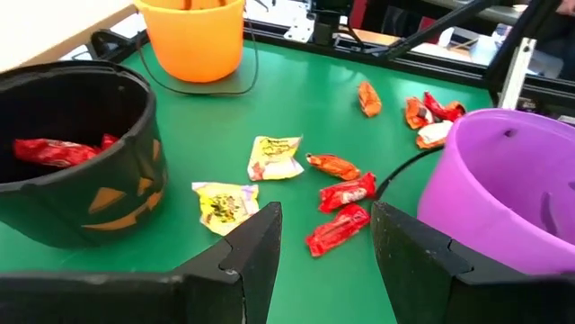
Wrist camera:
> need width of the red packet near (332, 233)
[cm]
around 2.7 centimetres
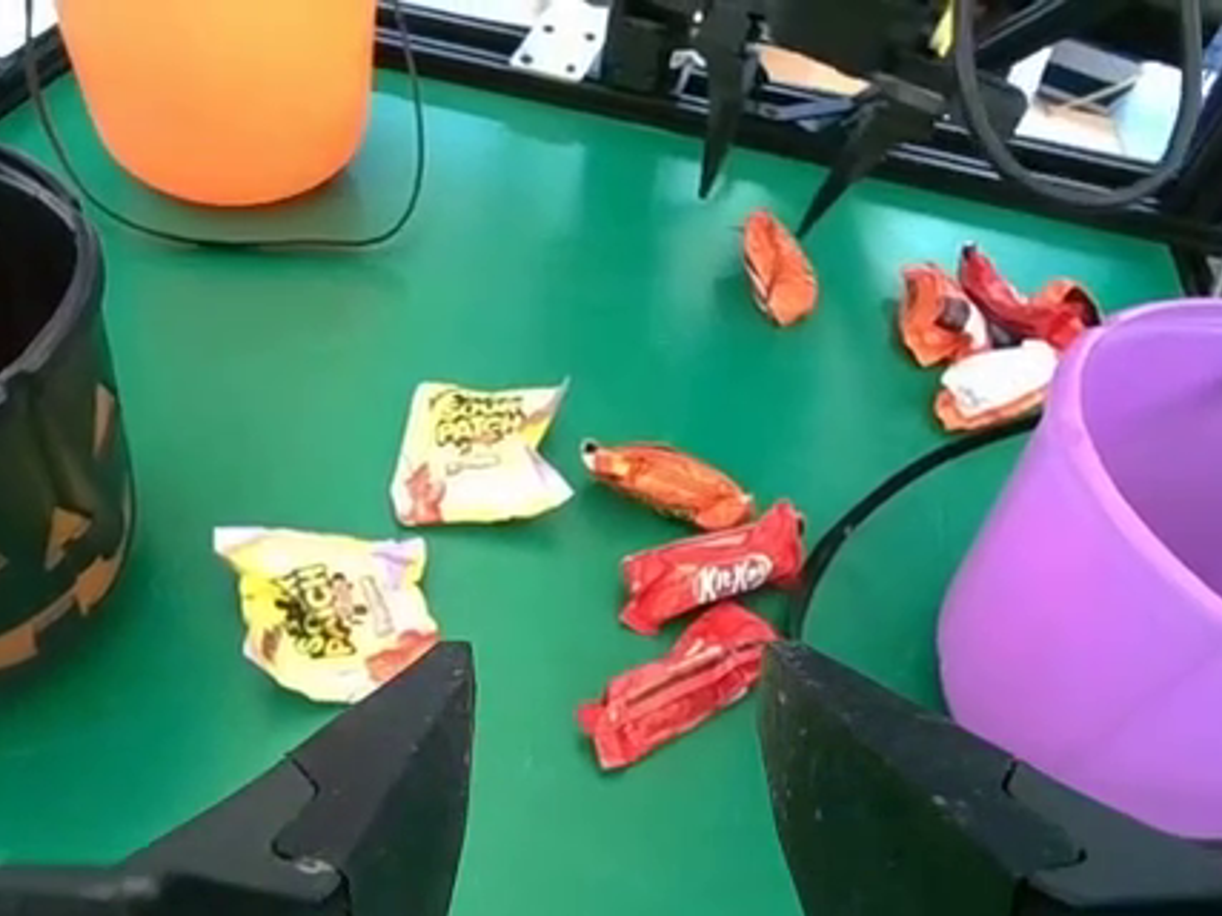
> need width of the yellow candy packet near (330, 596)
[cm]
around 7.1 centimetres
